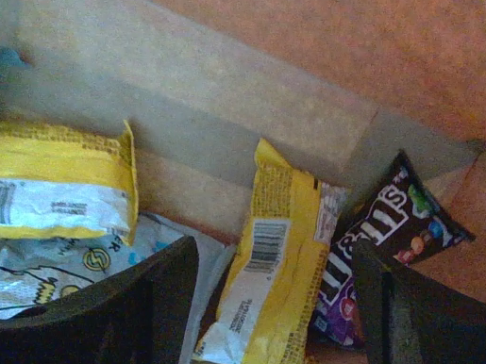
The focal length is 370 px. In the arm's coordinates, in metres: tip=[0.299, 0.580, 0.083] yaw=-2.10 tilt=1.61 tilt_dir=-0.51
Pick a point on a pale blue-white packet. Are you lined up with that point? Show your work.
Pale blue-white packet: at (45, 273)
Going straight down, the gripper lands at: (236, 304)
Offset right in the image ≈ -0.089 m
Offset up in the image ≈ -0.002 m
Image right, in the arm's axes = (cos(yaw), sin(yaw)) = (cos(-2.10), sin(-2.10)) = (-0.505, -0.863)
Image up, in the arm's axes = (-sin(yaw), cos(yaw)) = (0.863, -0.505)
Move = offset right · image right + offset up · image up = -0.089 · (-0.505, -0.863) + (-0.002) · (0.863, -0.505) = (0.043, 0.078) m
Goal = tip + move = (0.299, 0.580) + (0.043, 0.078) = (0.342, 0.658) m
Distance to move = √(0.043² + 0.078²) = 0.089 m
Lined up (within 0.02 m)? 0.089 ≥ 0.02, so no
